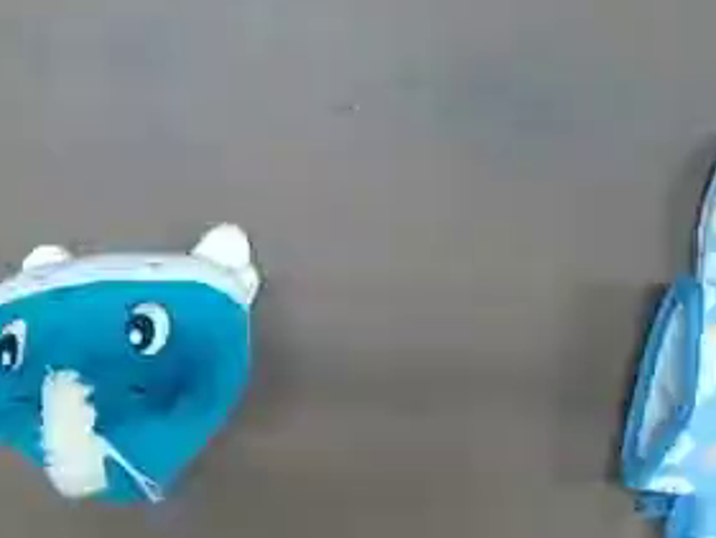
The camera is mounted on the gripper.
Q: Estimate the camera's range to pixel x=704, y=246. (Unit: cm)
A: 61.6
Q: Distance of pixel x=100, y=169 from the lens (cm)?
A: 57.6
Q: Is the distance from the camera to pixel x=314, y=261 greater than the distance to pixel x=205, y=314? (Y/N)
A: Y
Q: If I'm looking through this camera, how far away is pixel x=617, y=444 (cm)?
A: 64.0
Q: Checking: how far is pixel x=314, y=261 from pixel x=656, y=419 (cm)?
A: 22.0
